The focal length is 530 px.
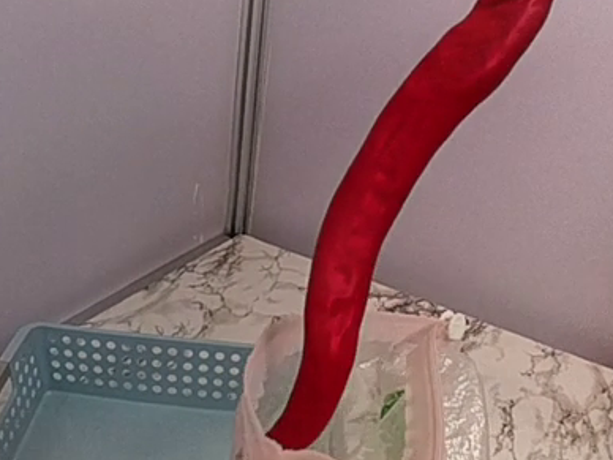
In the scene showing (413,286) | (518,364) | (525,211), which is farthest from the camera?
(413,286)

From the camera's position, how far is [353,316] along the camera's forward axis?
15.8cm

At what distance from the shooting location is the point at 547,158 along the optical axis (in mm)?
671

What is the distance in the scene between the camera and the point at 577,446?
0.518 m

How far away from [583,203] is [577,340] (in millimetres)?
205

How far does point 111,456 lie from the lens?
428 millimetres

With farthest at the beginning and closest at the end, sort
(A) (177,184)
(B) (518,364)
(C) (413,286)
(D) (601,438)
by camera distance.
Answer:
(C) (413,286), (A) (177,184), (B) (518,364), (D) (601,438)

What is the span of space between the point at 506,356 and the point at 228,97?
560 millimetres

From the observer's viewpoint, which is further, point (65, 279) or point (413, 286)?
point (413, 286)

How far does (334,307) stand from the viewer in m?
0.156

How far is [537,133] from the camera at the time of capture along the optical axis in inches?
26.31

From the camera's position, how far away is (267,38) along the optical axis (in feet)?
2.656

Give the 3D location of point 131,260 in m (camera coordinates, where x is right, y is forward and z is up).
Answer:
(-0.244, 0.720, -0.041)

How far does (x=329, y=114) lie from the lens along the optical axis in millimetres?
804

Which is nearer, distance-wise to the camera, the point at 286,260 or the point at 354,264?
the point at 354,264

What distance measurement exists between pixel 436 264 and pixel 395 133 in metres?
0.666

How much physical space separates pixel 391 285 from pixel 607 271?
1.105 feet

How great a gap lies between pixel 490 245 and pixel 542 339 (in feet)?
0.542

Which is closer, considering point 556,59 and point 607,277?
point 556,59

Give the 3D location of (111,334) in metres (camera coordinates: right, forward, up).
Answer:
(-0.181, 0.467, -0.097)

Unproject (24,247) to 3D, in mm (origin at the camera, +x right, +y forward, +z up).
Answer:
(-315, 541, -18)

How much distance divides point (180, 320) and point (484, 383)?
384mm

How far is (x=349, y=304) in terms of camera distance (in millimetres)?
157
